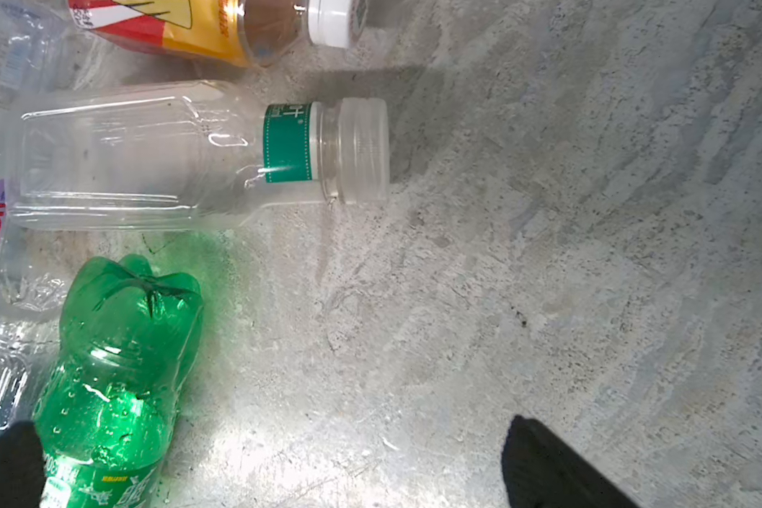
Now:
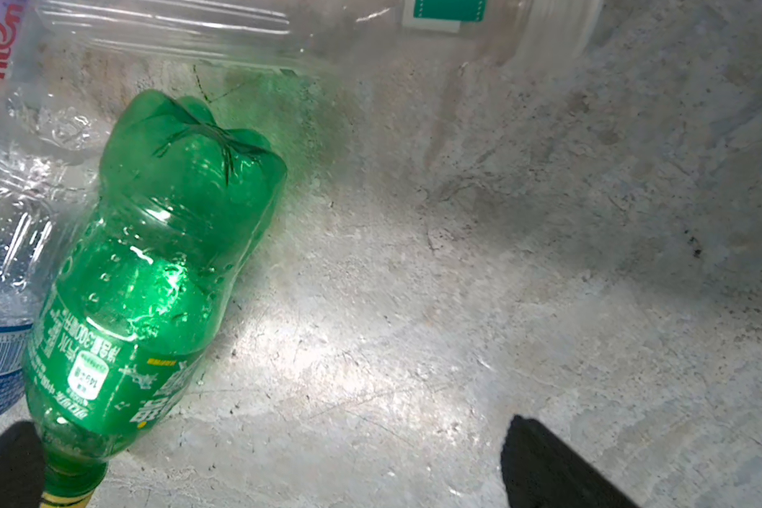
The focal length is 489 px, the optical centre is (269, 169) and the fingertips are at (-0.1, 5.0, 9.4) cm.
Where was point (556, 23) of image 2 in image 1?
[363, 170]
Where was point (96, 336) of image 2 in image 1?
[59, 463]
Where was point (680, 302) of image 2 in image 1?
[521, 366]
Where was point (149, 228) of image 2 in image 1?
[93, 366]
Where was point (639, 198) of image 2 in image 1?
[473, 286]
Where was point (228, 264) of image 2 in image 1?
[163, 386]
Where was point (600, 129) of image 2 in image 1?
[434, 236]
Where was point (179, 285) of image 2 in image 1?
[123, 409]
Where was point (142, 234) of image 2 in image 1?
[89, 372]
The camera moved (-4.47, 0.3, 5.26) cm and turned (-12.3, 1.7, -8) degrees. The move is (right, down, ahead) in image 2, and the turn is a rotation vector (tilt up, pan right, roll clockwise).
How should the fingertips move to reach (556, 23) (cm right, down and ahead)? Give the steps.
In image 1: (363, 170)
Lens distortion: small
Corrected for the turn = (363, 170) rotated by (12.3, -1.7, 8) degrees = (356, 76)
Parallax in x = 356 - 556 = -200 px
Pixels from centre = 356 - 269 = 87 px
Depth = (focal length * move right - pixels from centre * move ahead) / parallax = (489 * (-4.47) - 87 * 5.26) / (-200) = (-2185.83 - 457.62) / (-200) = -2643.45 / (-200) = 13.2 cm
Right of the camera: about 7.7 cm
Down from the camera: about -3.7 cm
From the fingertips = (right, down, depth) - fingertips = (7.7, -3.7, 13.2) - (-0.1, 5.0, 9.4) = (7.8, -8.7, 3.8) cm
Would the fingertips close on that exact spot? no
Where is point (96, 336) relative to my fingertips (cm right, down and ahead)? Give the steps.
In image 1: (59, 463)
Lens distortion: small
Corrected for the turn = (59, 463) rotated by (12.3, -1.7, 8) degrees = (32, 309)
Parallax in x = 32 - 96 = -64 px
Pixels from centre = 32 - 269 = -237 px
Depth = (focal length * move right - pixels from centre * move ahead) / parallax = (489 * (-4.47) - (-237) * 5.26) / (-64) = (-2185.83 - (-1246.62)) / (-64) = -939.21 / (-64) = 14.7 cm
Right of the camera: about -5.2 cm
Down from the camera: about 4.7 cm
From the fingertips = (right, down, depth) - fingertips = (-5.2, 4.7, 14.7) - (-0.1, 5.0, 9.4) = (-5.1, -0.3, 5.3) cm
Would the fingertips close on that exact spot? no
